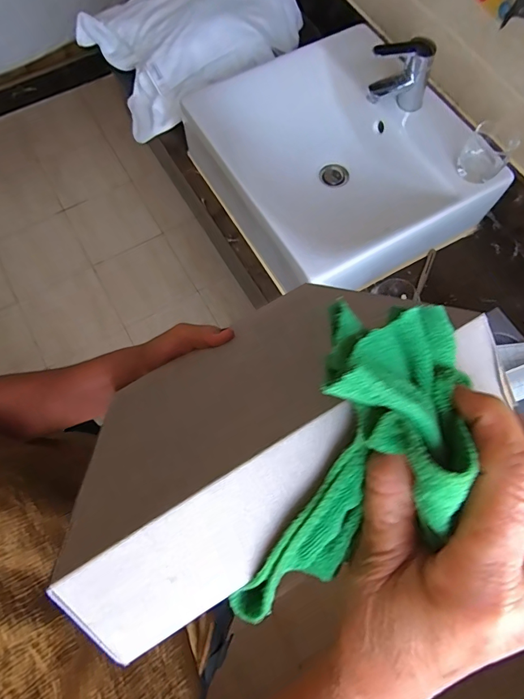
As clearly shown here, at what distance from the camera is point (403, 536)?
6.43 inches

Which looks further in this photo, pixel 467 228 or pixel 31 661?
pixel 467 228

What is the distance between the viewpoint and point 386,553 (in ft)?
0.53

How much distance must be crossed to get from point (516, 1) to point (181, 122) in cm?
61.4

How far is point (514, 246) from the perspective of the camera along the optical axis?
31.56 inches

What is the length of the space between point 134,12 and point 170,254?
2.498ft

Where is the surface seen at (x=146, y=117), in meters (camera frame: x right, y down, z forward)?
(-0.248, -0.499, 0.869)

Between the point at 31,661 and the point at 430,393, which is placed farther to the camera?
the point at 31,661

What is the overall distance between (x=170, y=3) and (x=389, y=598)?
113.5cm

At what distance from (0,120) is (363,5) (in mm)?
1468

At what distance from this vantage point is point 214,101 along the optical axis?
0.76 meters

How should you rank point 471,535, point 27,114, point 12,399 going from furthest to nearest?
point 27,114
point 12,399
point 471,535

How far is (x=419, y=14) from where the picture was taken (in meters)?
0.82

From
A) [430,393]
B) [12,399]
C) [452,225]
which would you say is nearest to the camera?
[430,393]

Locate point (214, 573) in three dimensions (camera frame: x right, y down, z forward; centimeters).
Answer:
(-2.1, 10.0, 18.1)

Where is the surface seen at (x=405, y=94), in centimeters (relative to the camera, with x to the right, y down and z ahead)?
(25.7, -45.7, 72.3)

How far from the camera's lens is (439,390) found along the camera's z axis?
6.32 inches

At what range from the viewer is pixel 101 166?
1.59 metres

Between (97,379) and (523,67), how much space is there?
821mm

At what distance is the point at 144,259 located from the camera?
154.2 centimetres

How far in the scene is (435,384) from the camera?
0.16 meters

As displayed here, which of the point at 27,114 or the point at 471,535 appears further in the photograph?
the point at 27,114

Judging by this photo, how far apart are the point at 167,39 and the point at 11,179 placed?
1042mm
